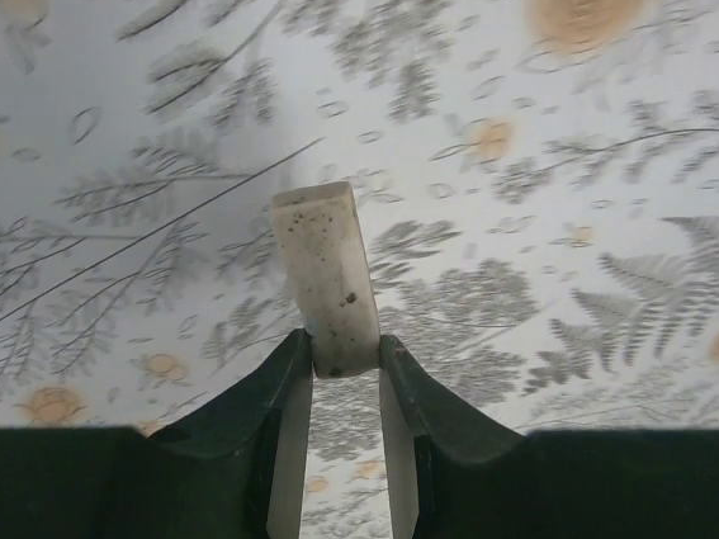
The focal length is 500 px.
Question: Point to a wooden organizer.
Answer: Not found

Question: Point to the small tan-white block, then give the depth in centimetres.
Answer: (325, 273), 13 centimeters

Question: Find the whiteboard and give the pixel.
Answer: Not in view

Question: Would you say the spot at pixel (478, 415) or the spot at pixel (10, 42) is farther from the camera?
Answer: The spot at pixel (10, 42)

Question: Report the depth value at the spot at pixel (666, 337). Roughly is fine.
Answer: 27 centimeters

